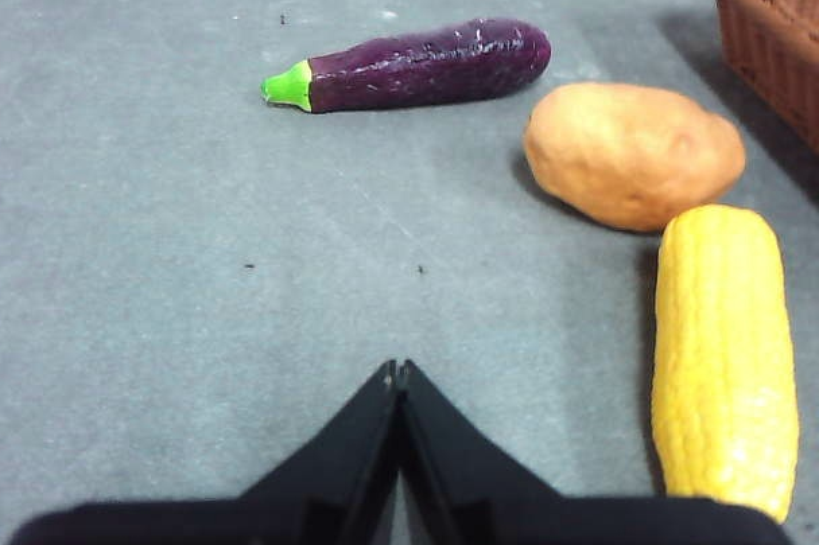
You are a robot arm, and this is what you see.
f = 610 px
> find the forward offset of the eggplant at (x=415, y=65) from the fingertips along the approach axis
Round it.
Around 24 centimetres.
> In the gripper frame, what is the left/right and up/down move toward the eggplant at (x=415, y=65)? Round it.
Right 1 centimetre, up 5 centimetres.
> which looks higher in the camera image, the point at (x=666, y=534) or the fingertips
The fingertips are higher in the camera image.
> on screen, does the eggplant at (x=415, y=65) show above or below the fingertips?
In the frame, the eggplant at (x=415, y=65) is above the fingertips.
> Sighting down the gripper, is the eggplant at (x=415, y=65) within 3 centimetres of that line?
No.
